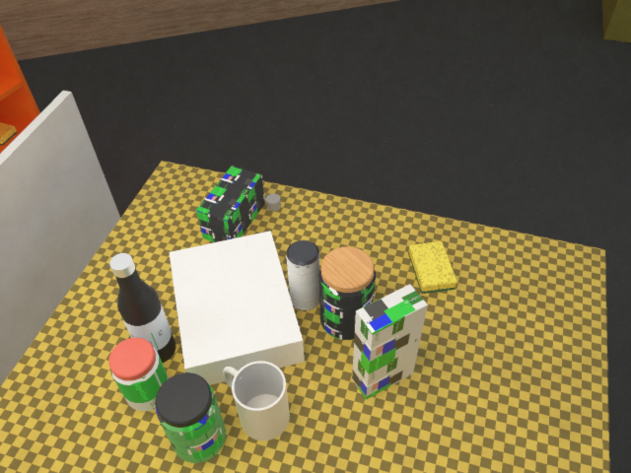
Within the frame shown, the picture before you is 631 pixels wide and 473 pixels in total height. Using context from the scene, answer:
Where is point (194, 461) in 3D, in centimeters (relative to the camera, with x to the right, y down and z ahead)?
(-17.3, 32.3, 84.7)

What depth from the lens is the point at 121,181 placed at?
2.374 meters

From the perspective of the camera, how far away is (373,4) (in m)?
3.289

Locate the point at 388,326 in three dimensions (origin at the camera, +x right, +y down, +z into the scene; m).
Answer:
(0.097, 0.120, 0.783)

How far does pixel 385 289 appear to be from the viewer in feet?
3.464

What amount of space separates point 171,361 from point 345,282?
0.324m

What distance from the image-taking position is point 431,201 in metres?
2.267

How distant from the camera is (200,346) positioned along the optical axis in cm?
90.8

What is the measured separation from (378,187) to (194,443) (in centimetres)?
164.4

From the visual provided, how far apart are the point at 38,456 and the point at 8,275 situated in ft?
1.452

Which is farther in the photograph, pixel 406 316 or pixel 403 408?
pixel 403 408

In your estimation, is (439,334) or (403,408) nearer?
(403,408)

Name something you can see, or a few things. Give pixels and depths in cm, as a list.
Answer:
- sponge (432, 267): 105.6 cm
- mug (259, 393): 91.8 cm

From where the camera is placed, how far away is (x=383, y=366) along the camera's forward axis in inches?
33.91

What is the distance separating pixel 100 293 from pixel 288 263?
0.367m

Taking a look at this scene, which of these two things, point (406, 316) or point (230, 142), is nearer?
point (406, 316)

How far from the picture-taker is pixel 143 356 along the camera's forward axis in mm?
850

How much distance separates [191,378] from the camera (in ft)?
2.619
